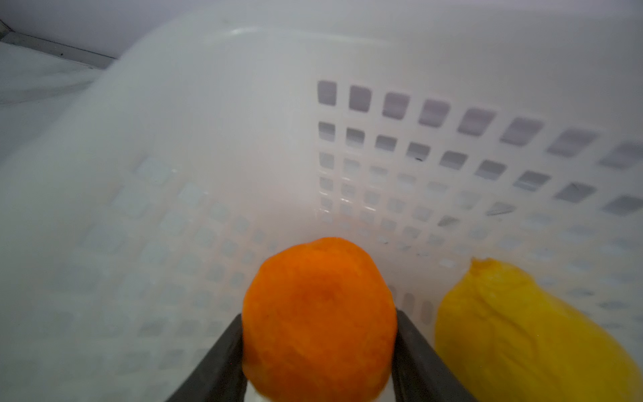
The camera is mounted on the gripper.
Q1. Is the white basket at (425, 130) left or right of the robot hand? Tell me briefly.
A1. The white basket? right.

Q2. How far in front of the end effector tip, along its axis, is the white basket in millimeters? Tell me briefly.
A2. About 7 mm.

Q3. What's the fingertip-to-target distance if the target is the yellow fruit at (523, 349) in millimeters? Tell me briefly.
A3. The gap is 70 mm.

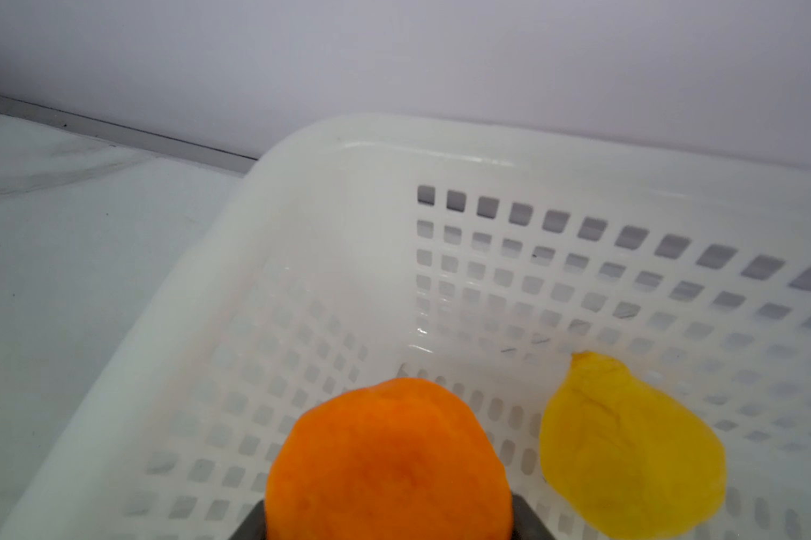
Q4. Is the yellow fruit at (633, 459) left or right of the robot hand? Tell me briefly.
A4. The yellow fruit at (633, 459)? right.

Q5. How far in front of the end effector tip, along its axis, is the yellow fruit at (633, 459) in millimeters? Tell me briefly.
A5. About 21 mm.

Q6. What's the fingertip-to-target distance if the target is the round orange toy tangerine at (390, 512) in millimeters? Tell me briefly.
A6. The gap is 23 mm.

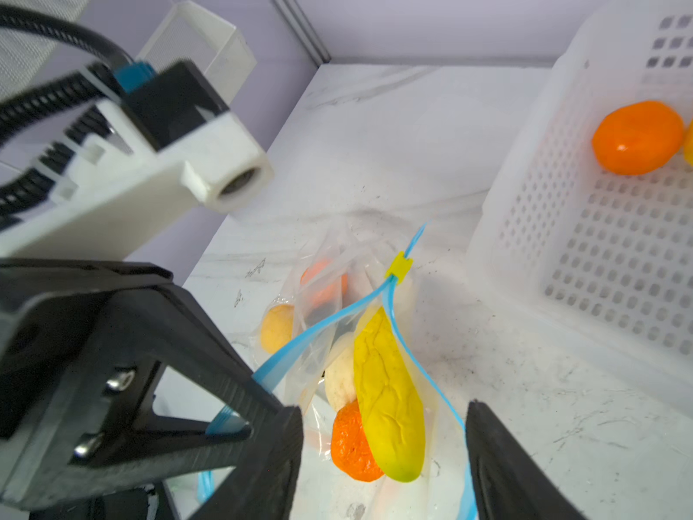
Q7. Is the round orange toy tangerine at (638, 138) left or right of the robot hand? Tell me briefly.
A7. The round orange toy tangerine at (638, 138)? right.

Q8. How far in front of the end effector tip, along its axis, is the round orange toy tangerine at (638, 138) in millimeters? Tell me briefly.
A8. About 194 mm.

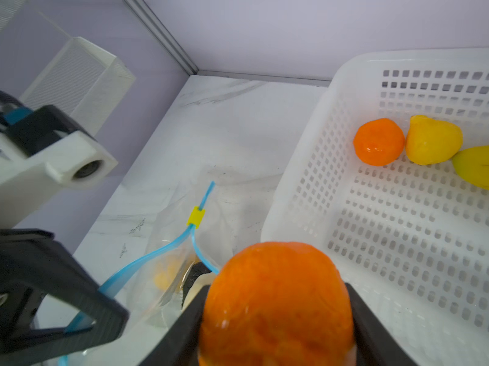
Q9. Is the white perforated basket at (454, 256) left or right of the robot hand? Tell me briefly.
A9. The white perforated basket at (454, 256)? right.

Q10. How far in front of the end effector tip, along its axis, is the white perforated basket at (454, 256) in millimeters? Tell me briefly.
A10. About 101 mm.

